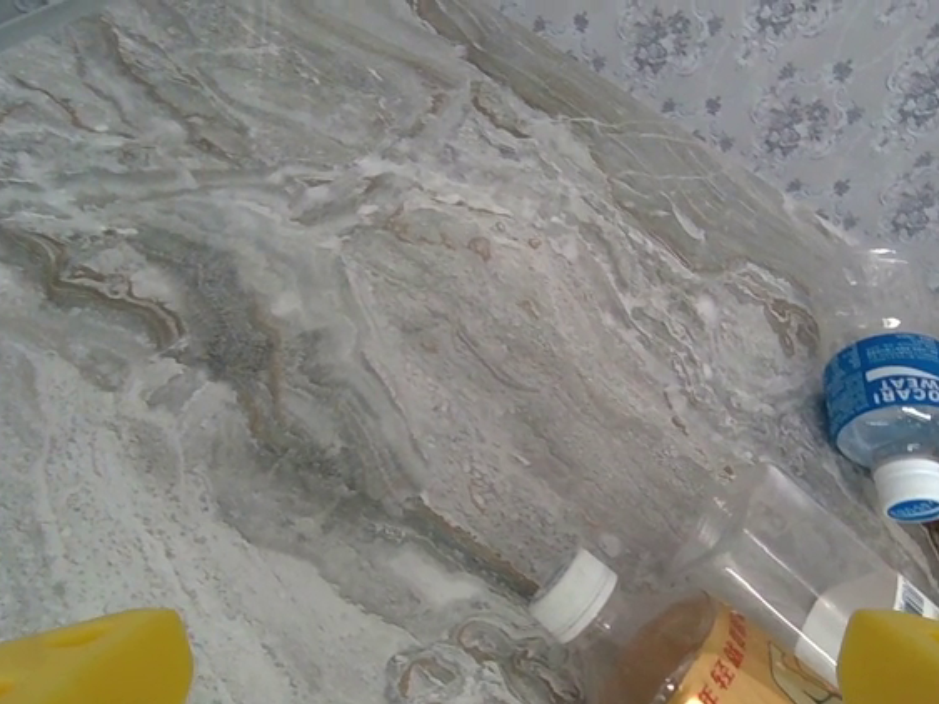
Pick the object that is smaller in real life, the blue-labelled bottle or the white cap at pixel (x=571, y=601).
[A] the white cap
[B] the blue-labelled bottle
A
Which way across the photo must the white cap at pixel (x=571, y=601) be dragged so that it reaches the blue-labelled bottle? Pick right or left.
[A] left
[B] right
B
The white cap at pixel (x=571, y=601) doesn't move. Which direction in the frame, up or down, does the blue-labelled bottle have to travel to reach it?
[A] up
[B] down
B
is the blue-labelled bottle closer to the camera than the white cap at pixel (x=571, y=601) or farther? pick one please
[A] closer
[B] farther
B
